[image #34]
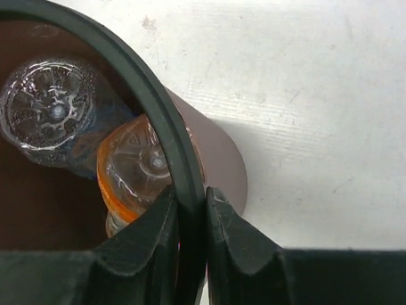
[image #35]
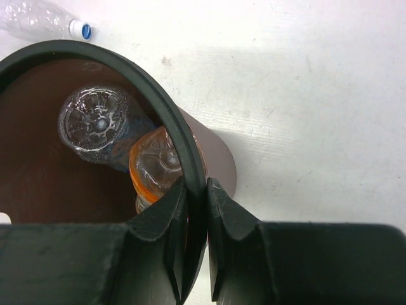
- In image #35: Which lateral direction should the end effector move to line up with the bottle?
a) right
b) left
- b
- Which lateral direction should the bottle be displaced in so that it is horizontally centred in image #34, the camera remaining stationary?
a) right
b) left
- a
